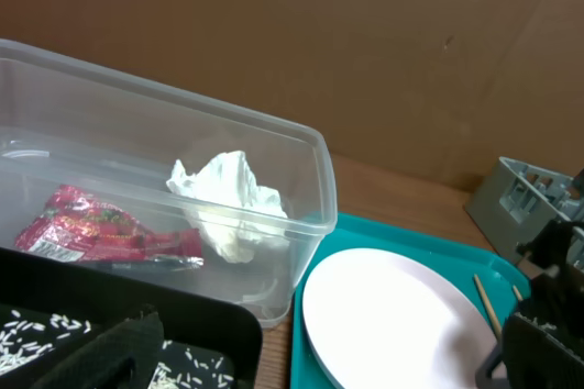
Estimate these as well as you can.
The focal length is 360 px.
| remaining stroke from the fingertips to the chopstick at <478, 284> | 27.3 cm. |
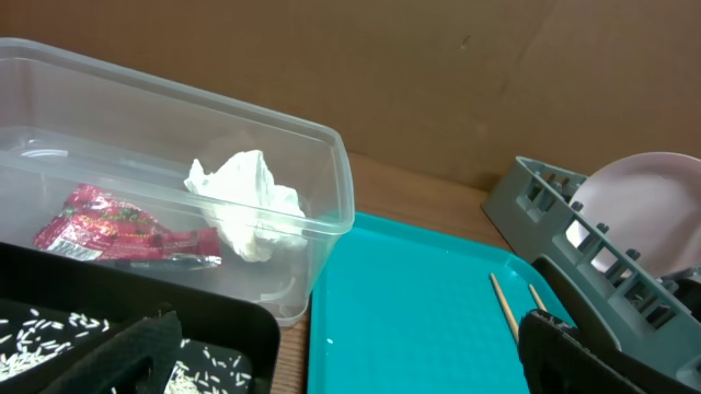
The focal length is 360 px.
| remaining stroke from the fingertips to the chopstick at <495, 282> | 27.3 cm. |
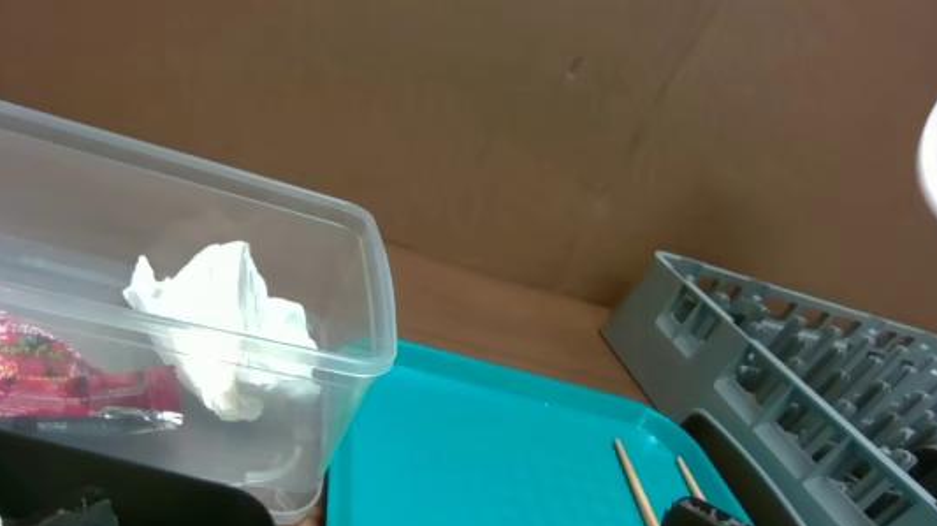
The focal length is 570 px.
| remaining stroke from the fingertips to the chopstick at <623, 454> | 27.3 cm. |
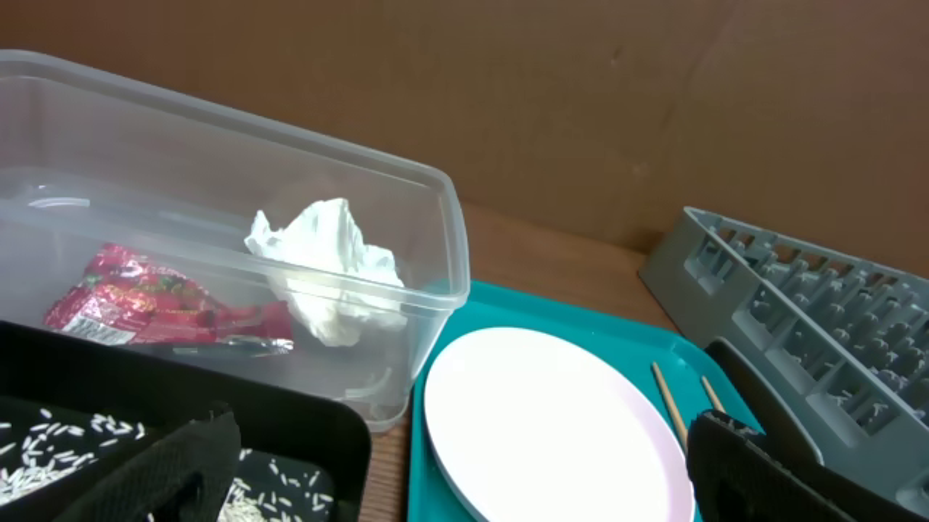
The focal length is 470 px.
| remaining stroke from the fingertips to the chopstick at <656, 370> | 27.8 cm. |
